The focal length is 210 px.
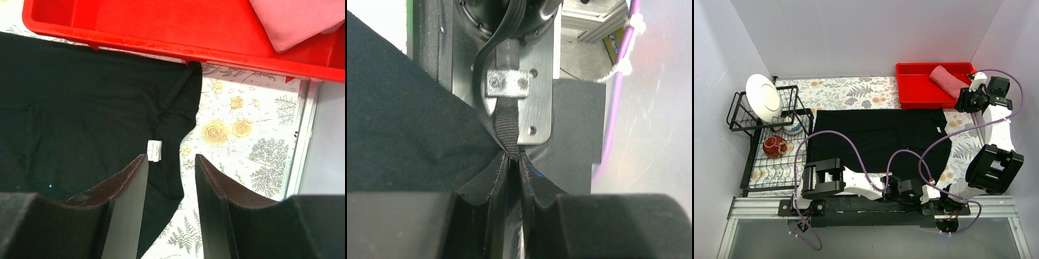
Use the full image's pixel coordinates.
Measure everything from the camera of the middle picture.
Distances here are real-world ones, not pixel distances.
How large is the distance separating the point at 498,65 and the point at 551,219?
0.12m

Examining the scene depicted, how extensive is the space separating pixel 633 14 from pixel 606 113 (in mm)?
84

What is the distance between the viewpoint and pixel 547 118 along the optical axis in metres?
0.15

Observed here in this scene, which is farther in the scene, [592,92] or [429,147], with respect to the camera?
[592,92]

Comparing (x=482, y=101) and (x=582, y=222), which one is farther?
(x=482, y=101)

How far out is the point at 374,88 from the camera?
0.13 meters

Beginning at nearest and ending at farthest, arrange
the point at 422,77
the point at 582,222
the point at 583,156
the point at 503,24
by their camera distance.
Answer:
the point at 582,222
the point at 503,24
the point at 422,77
the point at 583,156

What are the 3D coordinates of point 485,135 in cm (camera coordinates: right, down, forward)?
(-2.0, 0.2, 14.5)

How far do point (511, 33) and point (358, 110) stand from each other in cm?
10.6

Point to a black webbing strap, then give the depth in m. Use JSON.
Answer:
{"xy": [508, 121], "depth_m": 0.144}

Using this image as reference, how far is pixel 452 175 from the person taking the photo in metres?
0.14

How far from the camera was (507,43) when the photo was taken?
0.14 m

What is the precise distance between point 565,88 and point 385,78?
0.12 metres

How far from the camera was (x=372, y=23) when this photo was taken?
0.426 feet

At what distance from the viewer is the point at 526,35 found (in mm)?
140

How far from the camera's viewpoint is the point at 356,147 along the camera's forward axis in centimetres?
13.0

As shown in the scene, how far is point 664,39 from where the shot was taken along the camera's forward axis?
179 mm

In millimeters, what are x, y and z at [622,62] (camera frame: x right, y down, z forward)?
(88, -56, 171)
